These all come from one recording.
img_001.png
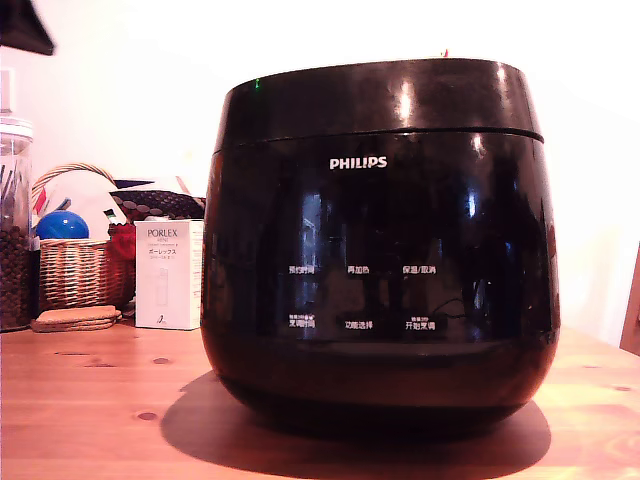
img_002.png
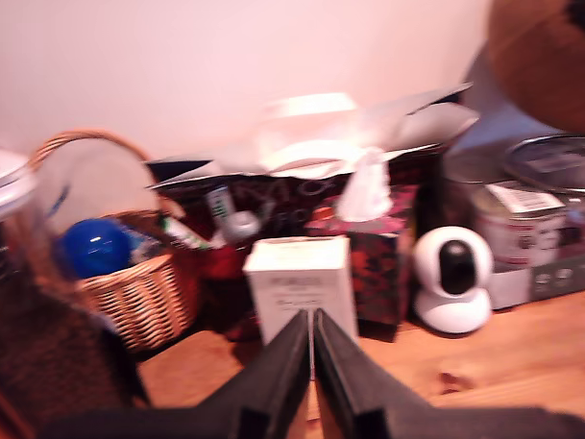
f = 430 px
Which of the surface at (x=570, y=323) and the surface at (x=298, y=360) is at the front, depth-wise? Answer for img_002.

the surface at (x=298, y=360)

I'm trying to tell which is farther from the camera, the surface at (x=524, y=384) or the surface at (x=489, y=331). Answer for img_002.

the surface at (x=489, y=331)

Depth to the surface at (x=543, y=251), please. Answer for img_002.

0.520 m

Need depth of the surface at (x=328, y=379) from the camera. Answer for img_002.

0.097 m

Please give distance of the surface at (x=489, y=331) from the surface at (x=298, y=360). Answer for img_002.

0.483 m

